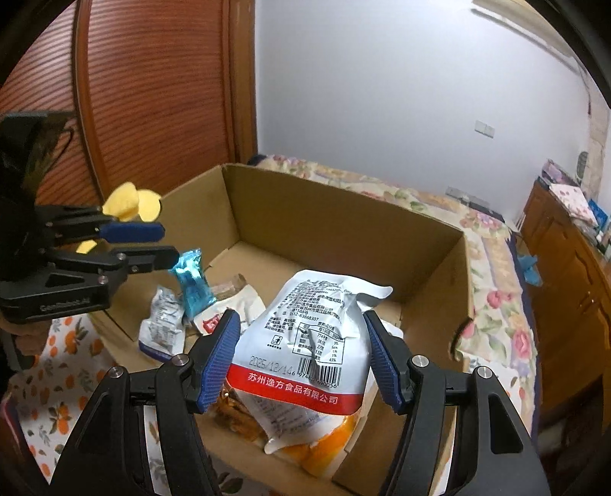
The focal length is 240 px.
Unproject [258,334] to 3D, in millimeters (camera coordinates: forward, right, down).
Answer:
(106, -19, 39)

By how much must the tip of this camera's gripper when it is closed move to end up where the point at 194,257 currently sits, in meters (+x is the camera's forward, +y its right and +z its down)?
(0.081, -0.102, -0.032)

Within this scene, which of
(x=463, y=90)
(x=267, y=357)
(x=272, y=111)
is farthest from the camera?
(x=272, y=111)

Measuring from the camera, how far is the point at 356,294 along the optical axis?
0.378ft

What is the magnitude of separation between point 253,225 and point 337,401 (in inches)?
10.74

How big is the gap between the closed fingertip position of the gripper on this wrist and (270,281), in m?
0.176

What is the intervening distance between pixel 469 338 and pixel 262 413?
60.6 centimetres

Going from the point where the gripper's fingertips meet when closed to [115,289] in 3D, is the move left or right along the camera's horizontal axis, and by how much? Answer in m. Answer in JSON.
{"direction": "left", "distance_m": 0.108}

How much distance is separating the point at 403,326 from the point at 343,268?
0.103m

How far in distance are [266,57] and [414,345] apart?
226.4cm

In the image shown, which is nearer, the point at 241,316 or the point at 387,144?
the point at 241,316

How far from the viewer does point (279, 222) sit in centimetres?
29.8

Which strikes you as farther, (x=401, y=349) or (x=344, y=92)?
(x=344, y=92)

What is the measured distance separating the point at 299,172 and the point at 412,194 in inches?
23.15

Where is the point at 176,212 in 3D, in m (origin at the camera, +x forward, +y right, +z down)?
(0.246, -0.143, -0.047)

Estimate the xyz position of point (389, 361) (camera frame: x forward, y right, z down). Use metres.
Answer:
(0.075, 0.033, 0.040)

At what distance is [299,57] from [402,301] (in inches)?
79.55

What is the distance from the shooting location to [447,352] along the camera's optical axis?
122 millimetres

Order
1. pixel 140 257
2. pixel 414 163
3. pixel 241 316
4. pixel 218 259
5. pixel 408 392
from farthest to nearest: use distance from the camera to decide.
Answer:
1. pixel 414 163
2. pixel 218 259
3. pixel 241 316
4. pixel 140 257
5. pixel 408 392

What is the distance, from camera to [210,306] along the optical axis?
0.235 metres

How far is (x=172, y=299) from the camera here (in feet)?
0.748

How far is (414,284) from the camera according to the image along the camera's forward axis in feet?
0.808

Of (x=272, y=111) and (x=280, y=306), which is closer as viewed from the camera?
(x=280, y=306)

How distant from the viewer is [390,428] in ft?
0.411

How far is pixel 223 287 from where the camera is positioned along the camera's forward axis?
26.2cm

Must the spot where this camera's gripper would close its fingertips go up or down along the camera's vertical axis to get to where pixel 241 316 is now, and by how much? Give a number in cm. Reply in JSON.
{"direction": "down", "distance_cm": 2.8}

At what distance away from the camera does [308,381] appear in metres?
0.093
